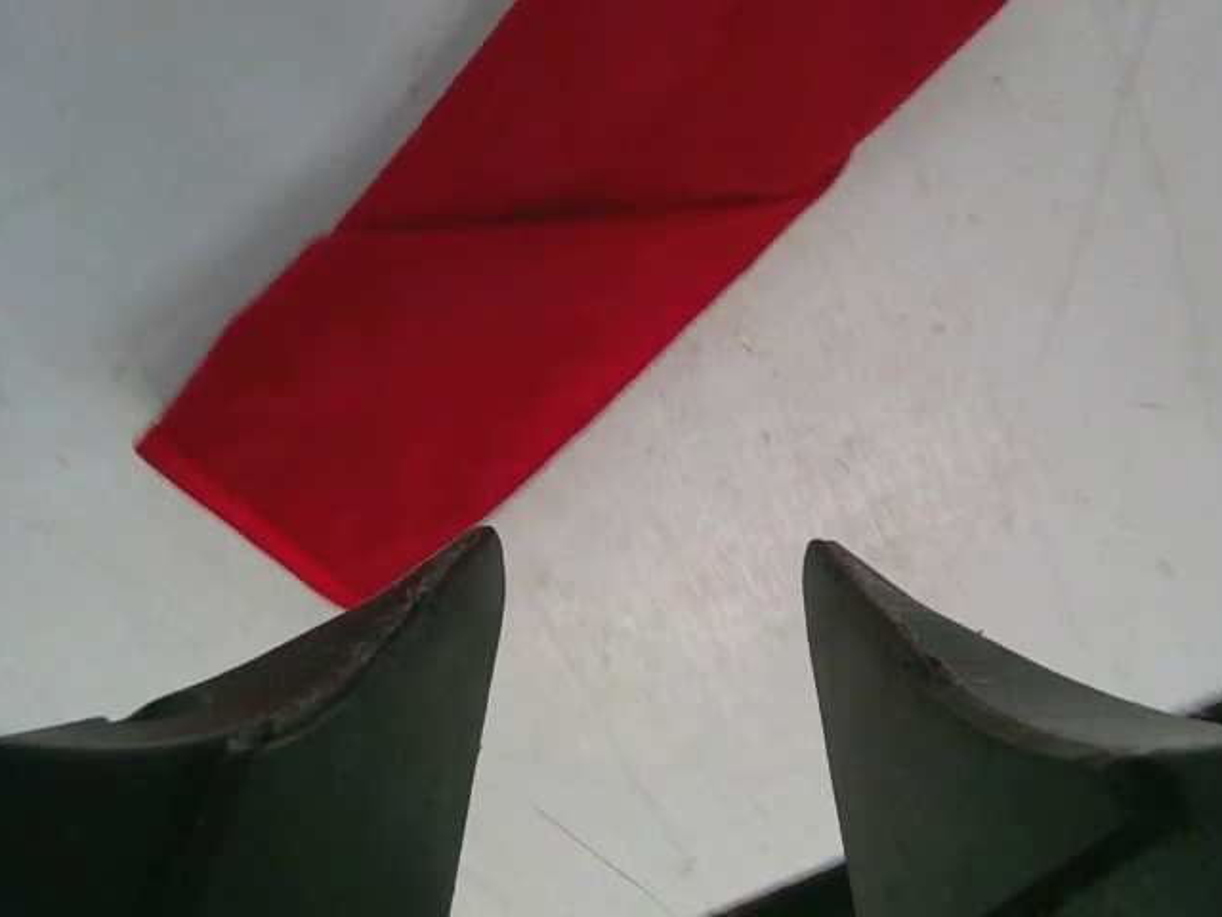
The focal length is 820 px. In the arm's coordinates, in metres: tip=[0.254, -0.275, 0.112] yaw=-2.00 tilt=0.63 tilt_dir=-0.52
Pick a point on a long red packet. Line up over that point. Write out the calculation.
Long red packet: pixel (642, 128)
Going straight down, the gripper lands at: (628, 435)
Gap right in the picture: about 0.004 m
Gap up in the picture: about 0.087 m
Picture right, in the arm's axes = (cos(yaw), sin(yaw)) = (cos(-2.00), sin(-2.00)) = (-0.416, -0.909)
Picture up, in the arm's axes = (-sin(yaw), cos(yaw)) = (0.909, -0.416)
Move = gap right * picture right + gap up * picture up = 0.004 * (-0.416, -0.909) + 0.087 * (0.909, -0.416) = (0.077, -0.040) m
Target = tip + move = (0.254, -0.275) + (0.077, -0.040) = (0.331, -0.315) m
Length of the move = sqrt(0.077^2 + (-0.040)^2) = 0.087 m
Already lined up (within 0.02 m)? 0.087 >= 0.02, so no
